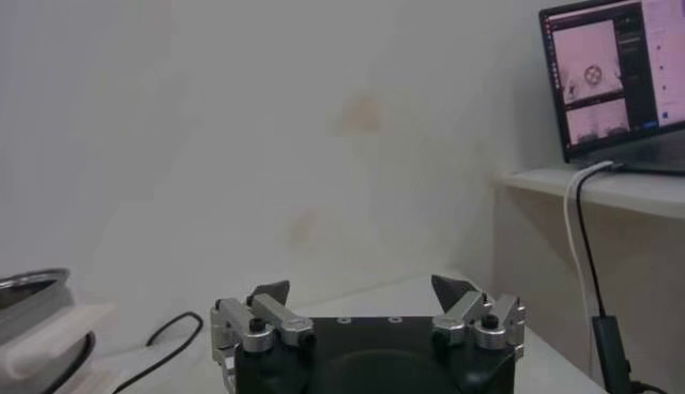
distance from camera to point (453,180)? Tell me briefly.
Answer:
I'd estimate 25.9 inches.
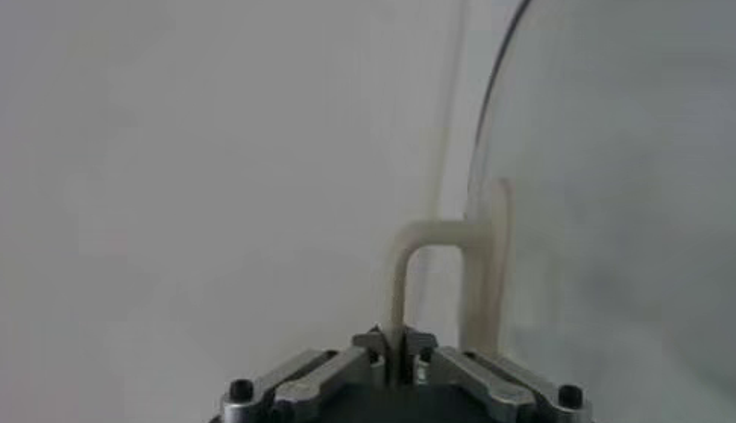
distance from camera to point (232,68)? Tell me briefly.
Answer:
I'd estimate 19.3 inches.
